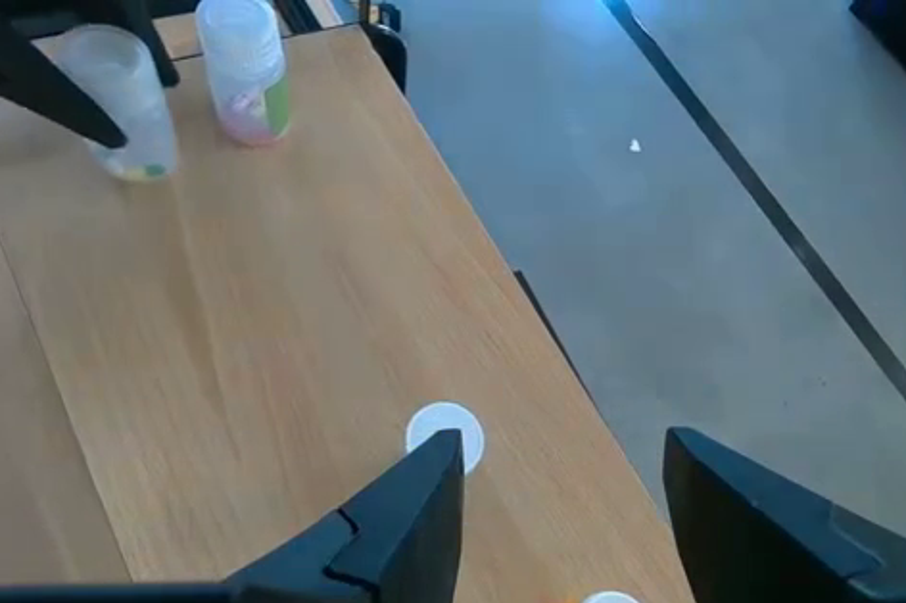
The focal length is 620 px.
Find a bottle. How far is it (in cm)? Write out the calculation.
Position in the image: (254, 96)
Opposite edges: (207, 78), (284, 62)
Span in pixels = √((284 − 207)² + (78 − 62)²) = 79 px
Real span ≈ 3.5 cm
Distance from the camera = focal length × real span / span in pixels = 620 × 3.5 / 79 = 27.5 cm
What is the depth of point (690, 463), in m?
0.093
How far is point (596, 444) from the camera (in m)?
0.284
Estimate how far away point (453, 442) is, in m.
0.100
